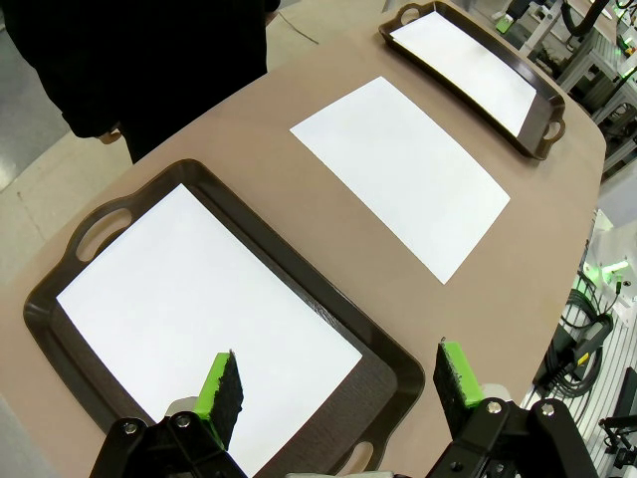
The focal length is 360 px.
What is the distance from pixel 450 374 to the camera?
0.380 ft

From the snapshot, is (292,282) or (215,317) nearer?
(215,317)

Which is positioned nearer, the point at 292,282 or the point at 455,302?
the point at 292,282

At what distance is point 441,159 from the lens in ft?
1.699

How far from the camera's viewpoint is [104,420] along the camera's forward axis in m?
0.295

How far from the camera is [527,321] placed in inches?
17.73

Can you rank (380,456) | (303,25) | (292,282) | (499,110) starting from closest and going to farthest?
(380,456) < (292,282) < (499,110) < (303,25)

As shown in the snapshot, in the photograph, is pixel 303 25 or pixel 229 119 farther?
pixel 303 25

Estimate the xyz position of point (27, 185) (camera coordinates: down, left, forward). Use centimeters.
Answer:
(-26.1, 131.1, 123.1)

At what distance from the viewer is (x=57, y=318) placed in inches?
12.99

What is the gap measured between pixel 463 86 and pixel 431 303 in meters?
0.425

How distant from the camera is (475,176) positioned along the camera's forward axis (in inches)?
20.56

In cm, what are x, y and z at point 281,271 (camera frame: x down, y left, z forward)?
(3.1, 4.1, 40.2)

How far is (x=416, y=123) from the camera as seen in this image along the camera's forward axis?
536 mm

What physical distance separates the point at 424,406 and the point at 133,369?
33.0 cm

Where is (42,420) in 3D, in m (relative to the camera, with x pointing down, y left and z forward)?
(0.202, 0.315, 0.286)

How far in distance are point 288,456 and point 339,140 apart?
406 millimetres

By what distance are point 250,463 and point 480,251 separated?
1.312ft

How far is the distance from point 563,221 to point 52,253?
0.784 metres

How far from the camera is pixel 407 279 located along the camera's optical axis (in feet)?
1.434

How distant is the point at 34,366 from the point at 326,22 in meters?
2.268

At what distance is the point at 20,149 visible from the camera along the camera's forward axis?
4.188 feet

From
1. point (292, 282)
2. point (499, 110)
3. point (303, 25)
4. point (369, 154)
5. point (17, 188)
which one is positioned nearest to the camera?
point (292, 282)
